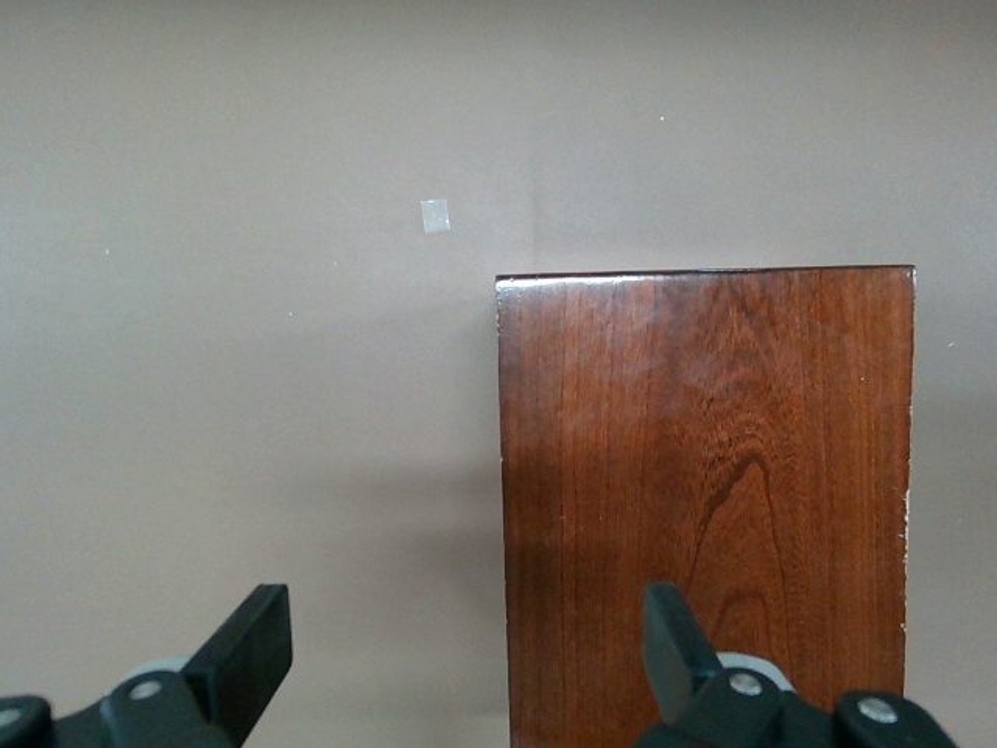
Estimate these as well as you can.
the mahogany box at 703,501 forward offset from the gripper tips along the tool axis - 0.210 m
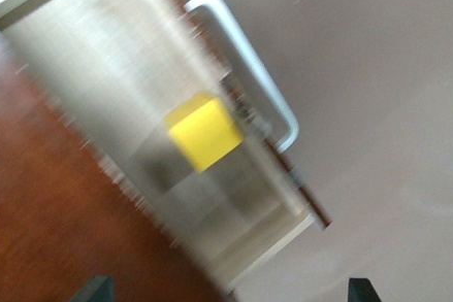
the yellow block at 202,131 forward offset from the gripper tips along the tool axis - 0.198 m
